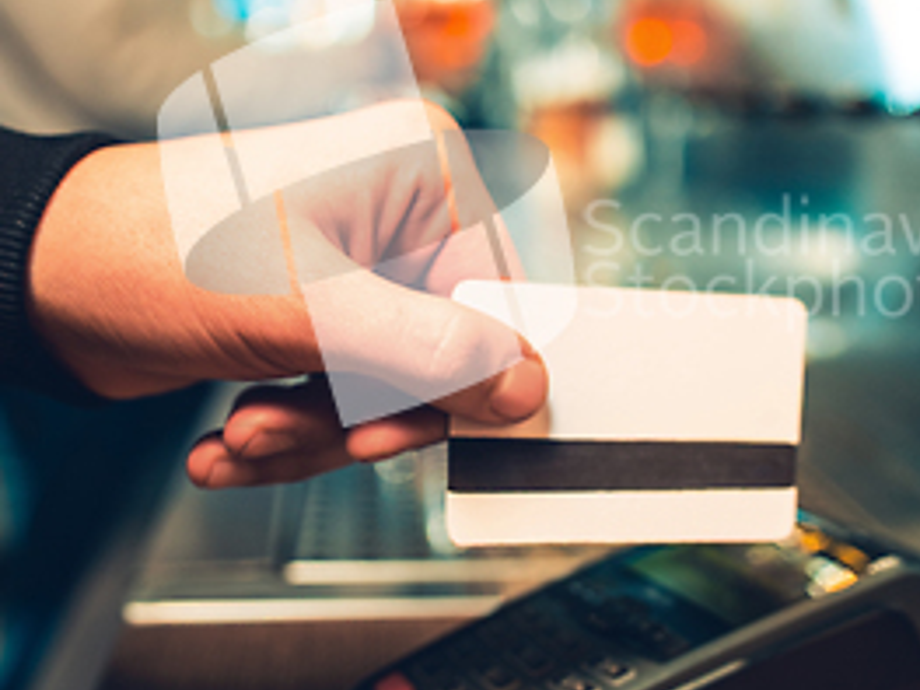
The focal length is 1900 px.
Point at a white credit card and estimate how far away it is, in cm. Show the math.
Location: (638, 422)
Opposite edges: (449, 457), (802, 387)
Size in pixels = sqrt((802 - 449)**2 + (457 - 387)**2) = 360 px
Actual size ~ 8.4 cm
Depth = focal length * actual size / size in pixels = 1900 * 8.4 / 360 = 44.3 cm
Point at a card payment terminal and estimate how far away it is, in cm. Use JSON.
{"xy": [666, 681], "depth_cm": 46.8}
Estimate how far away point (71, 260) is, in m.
0.456
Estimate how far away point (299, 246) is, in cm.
44.2
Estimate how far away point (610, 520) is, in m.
0.443
